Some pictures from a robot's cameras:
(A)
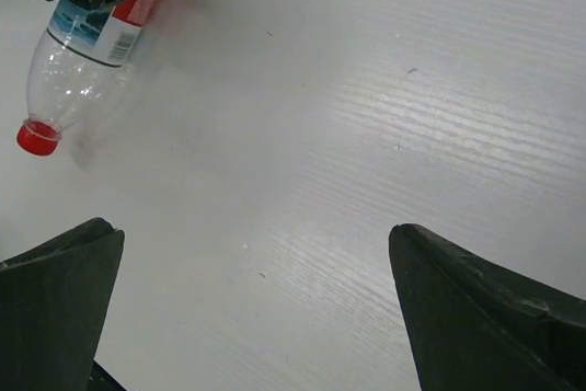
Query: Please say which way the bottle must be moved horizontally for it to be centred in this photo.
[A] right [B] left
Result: A
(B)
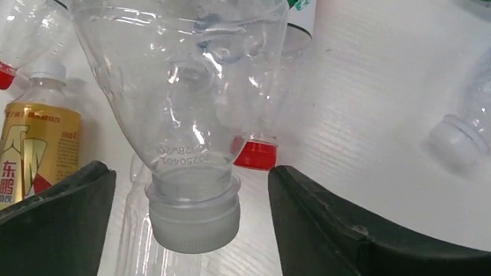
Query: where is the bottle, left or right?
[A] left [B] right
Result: A
